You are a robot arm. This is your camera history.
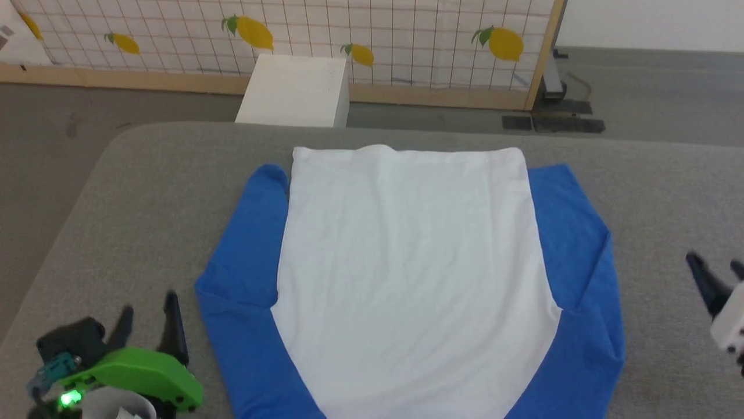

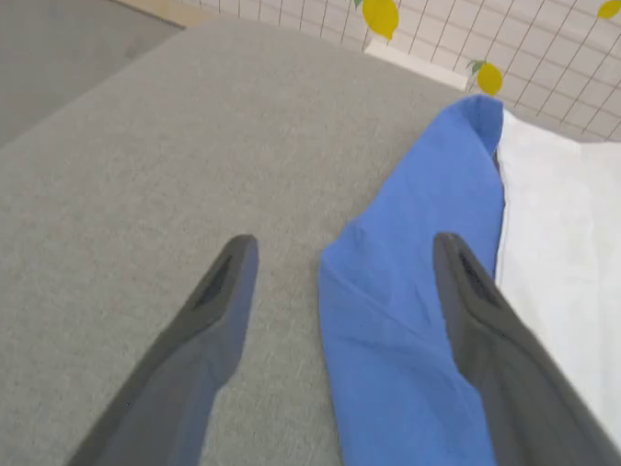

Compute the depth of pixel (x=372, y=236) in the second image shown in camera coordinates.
26.7cm.
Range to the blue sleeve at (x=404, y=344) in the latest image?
23.3cm.
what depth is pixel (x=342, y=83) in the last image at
41.5cm.
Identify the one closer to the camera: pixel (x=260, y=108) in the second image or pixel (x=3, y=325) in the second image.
Pixel (x=3, y=325) in the second image.
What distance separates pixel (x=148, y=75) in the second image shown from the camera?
38.6cm.
